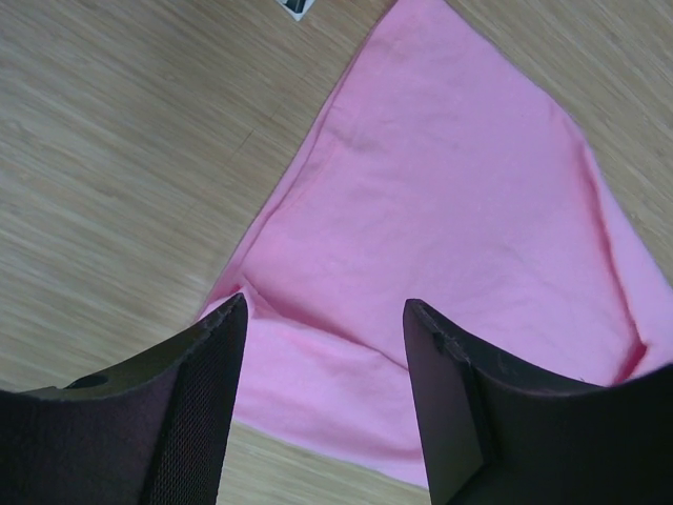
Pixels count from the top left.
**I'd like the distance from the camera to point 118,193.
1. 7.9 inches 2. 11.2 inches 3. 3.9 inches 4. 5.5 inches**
2. 11.2 inches

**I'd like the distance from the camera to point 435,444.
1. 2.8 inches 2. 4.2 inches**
2. 4.2 inches

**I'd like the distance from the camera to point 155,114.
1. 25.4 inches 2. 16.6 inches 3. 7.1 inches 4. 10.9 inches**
4. 10.9 inches

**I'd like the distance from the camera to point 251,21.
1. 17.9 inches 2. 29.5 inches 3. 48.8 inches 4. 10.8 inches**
4. 10.8 inches

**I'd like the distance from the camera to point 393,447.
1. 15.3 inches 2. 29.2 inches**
1. 15.3 inches

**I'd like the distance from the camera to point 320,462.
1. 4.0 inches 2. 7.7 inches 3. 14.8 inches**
3. 14.8 inches

